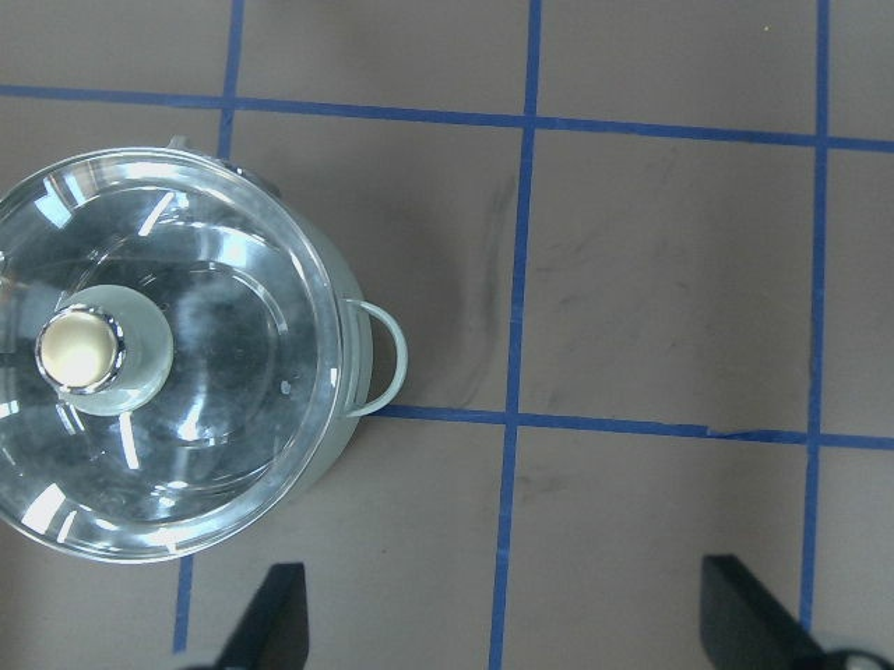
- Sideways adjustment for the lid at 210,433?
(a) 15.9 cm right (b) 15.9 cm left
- b
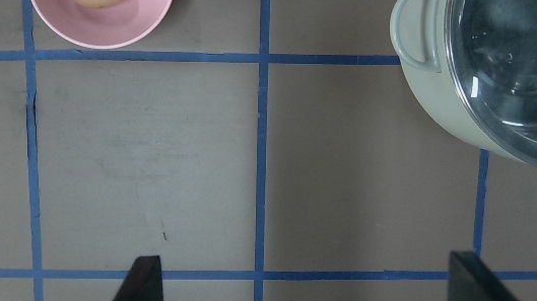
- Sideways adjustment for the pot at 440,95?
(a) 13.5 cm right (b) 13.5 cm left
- a
